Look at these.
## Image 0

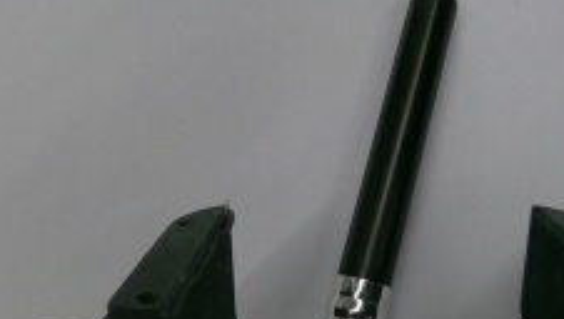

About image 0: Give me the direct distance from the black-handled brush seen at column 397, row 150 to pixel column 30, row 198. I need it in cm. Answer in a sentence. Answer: The distance separating the black-handled brush seen at column 397, row 150 and pixel column 30, row 198 is roughly 9.5 centimetres.
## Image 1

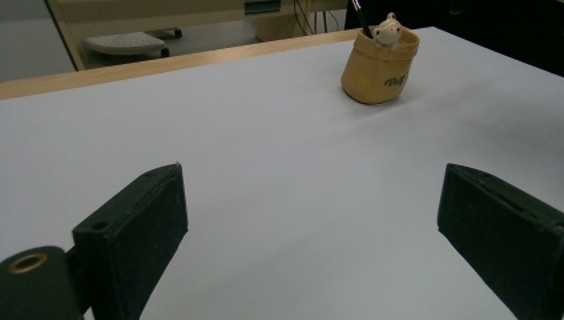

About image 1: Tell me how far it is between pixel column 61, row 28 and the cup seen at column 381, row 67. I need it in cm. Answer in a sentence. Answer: The 3D distance between pixel column 61, row 28 and the cup seen at column 381, row 67 comes to 132.1 centimetres.
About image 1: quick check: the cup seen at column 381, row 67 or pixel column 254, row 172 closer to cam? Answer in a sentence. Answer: Of the cup seen at column 381, row 67 and pixel column 254, row 172, the lower depth value goes to pixel column 254, row 172.
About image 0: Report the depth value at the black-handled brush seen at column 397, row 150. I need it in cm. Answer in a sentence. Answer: The black-handled brush seen at column 397, row 150 is at a depth of 11.9 centimetres.
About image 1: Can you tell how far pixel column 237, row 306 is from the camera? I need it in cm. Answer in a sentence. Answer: The distance between the lens and pixel column 237, row 306 is 18.1 centimetres.
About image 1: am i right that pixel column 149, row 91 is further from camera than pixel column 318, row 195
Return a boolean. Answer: true
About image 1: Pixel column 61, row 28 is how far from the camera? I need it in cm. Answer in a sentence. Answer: From the lens, pixel column 61, row 28 is about 112.5 centimetres away.
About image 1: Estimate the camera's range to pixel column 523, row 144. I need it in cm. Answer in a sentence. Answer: The range from the camera to pixel column 523, row 144 is 33.3 centimetres.
